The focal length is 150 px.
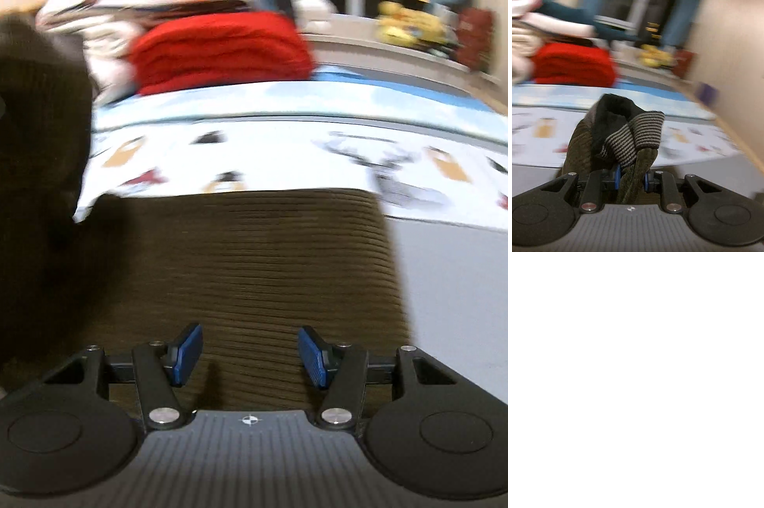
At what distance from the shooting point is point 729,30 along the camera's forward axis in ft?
3.79

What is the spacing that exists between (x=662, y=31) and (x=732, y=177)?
2225 mm

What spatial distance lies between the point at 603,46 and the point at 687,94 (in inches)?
39.11

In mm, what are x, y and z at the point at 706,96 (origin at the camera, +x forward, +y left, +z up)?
(1486, -779, 342)

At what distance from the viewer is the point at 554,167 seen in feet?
1.11

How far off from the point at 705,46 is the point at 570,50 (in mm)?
1606

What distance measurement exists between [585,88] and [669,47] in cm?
153.0

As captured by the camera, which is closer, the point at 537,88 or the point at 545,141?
the point at 545,141

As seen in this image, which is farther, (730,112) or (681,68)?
(681,68)

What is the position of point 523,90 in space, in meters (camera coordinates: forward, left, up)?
(0.580, 0.618, 0.198)

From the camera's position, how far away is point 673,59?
162.2 cm

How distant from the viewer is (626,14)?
1.72 metres

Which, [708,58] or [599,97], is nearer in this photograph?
[599,97]

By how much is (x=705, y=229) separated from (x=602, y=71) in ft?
2.96

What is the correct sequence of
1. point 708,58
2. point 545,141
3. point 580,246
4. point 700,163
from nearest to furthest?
point 580,246, point 545,141, point 700,163, point 708,58

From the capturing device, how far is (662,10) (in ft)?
5.88

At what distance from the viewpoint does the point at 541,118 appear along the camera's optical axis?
0.48m

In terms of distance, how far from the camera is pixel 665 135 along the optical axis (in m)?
0.68

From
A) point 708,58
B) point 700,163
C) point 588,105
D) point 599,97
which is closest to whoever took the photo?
point 700,163

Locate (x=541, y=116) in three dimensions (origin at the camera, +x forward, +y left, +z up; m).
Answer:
(0.483, 0.383, 0.038)

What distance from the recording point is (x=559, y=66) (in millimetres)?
702

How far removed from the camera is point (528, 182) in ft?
0.86

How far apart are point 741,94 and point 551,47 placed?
166.7cm
